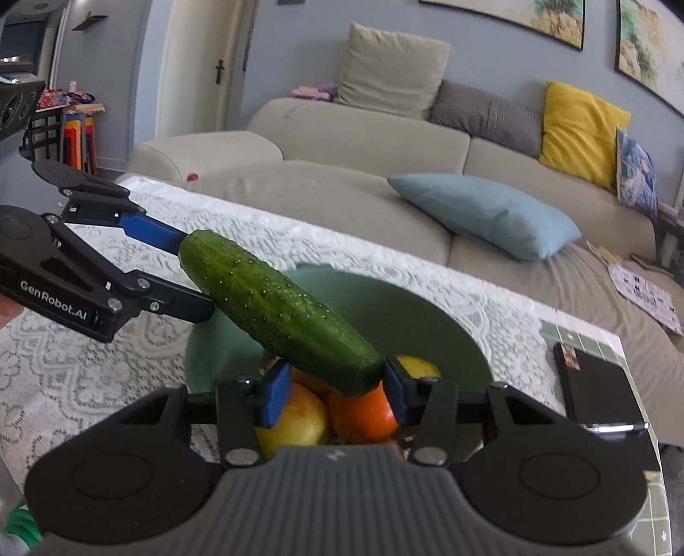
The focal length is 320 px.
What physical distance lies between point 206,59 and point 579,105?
9.389 feet

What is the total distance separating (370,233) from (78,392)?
21.97 inches

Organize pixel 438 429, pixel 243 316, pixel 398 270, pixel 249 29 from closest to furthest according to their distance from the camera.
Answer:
pixel 438 429, pixel 243 316, pixel 398 270, pixel 249 29

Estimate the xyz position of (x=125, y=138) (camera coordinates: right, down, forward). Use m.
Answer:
(-1.660, -1.170, 1.904)

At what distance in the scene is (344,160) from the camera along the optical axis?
123.6 centimetres

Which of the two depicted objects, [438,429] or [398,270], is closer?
[438,429]

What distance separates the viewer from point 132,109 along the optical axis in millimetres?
1756

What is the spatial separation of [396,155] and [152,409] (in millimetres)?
1264

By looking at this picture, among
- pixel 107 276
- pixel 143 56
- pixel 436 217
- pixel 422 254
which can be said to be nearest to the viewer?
pixel 107 276

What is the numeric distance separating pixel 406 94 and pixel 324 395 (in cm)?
133.4

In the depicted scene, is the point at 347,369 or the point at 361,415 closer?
the point at 347,369

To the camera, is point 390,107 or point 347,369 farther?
point 390,107

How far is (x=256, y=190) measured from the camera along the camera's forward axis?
0.745 metres

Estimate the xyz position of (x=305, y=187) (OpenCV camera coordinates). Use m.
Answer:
(-0.082, -0.259, 0.792)

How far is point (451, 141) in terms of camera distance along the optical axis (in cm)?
111.6

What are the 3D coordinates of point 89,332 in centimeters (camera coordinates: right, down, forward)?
(-10.1, 1.8, 10.1)

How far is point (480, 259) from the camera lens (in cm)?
62.1

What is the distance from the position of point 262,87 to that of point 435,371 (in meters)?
1.748

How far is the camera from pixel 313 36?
48.82 inches

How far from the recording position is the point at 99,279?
0.377 feet

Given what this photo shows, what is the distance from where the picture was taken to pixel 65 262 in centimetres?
9.8

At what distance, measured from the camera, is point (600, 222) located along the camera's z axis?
3.109 ft

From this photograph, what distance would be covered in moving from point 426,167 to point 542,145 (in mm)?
519
